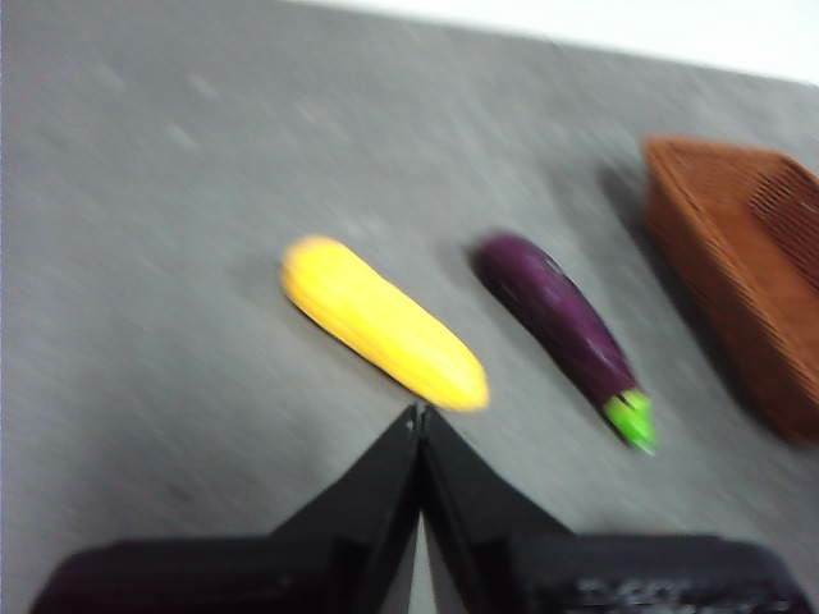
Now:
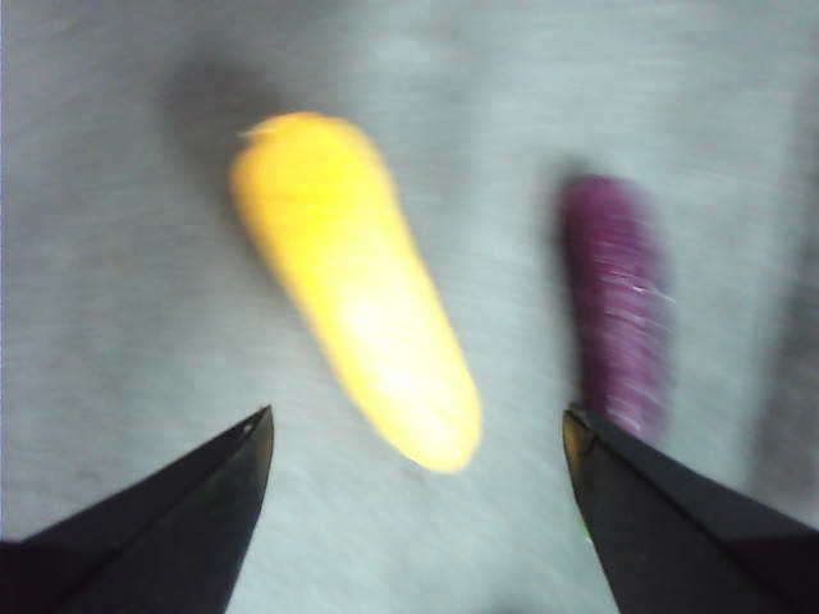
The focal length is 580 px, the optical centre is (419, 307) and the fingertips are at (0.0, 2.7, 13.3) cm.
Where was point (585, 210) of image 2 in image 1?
[500, 245]
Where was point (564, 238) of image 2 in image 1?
[491, 271]
